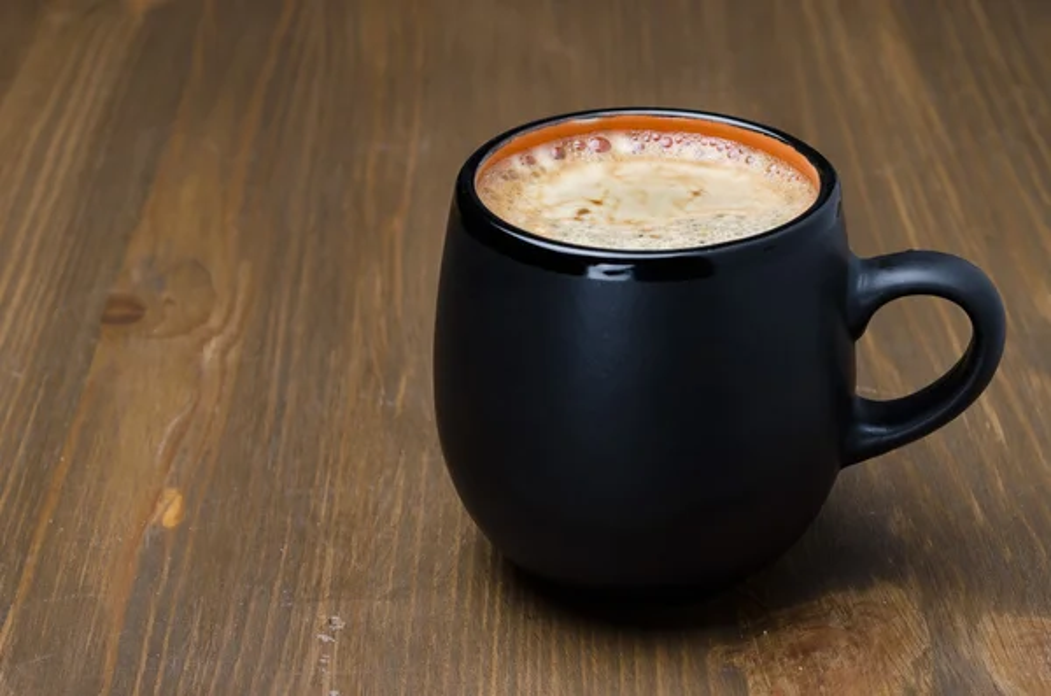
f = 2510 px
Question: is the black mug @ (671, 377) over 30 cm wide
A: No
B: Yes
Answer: A

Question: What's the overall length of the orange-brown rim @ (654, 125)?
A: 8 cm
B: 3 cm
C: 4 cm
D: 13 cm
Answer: A

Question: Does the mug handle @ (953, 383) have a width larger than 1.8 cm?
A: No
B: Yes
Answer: B

